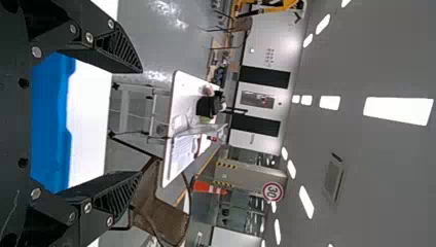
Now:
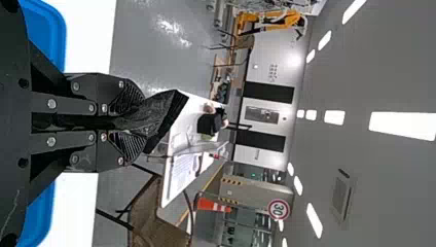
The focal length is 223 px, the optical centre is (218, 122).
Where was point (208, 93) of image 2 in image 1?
[204, 76]
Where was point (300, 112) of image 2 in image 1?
[296, 97]
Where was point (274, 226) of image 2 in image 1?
[266, 208]
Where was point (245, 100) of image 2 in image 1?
[241, 84]
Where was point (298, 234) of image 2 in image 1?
[290, 215]
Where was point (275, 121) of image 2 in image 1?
[270, 106]
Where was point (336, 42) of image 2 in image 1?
[335, 26]
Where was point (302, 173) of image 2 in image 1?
[296, 157]
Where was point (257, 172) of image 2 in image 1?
[251, 156]
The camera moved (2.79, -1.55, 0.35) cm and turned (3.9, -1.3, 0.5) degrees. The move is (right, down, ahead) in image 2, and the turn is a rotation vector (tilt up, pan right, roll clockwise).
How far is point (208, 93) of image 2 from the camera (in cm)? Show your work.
Same point in image 1: (204, 76)
Lens distortion: small
Without the rotation = (204, 76) rotated by (-3.9, 1.3, -0.5) degrees = (209, 92)
Shift in x = 209 - 208 = 1 px, too small to triangulate
Depth ~ 437.5 cm
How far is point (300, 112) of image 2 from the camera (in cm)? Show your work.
Same point in image 1: (296, 97)
Lens distortion: small
Without the rotation = (296, 97) rotated by (-3.9, 1.3, -0.5) degrees = (301, 111)
Shift in x = 301 - 300 = 1 px, too small to triangulate
Depth ~ 844.9 cm
